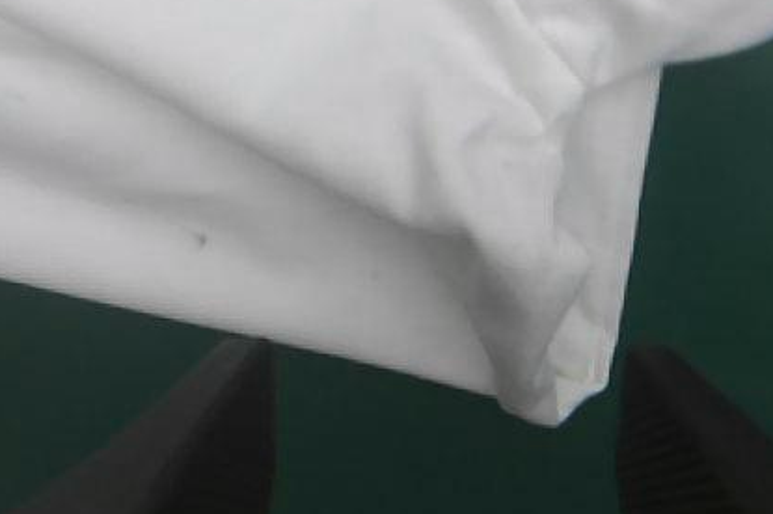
(1) Up or down, going by the wrist camera, to point the end effector at the T-shirt at pixel (x=310, y=43)?
A. down B. up
Solution: B. up
(2) Relative to my fingertips, how far to the side is the T-shirt at pixel (x=310, y=43)?
A. 2.5 cm to the left B. 2.5 cm to the right
Solution: A. 2.5 cm to the left
(3) how far till the fingertips are even with the T-shirt at pixel (x=310, y=43)
A. 10.5 cm B. 6.4 cm
Solution: B. 6.4 cm
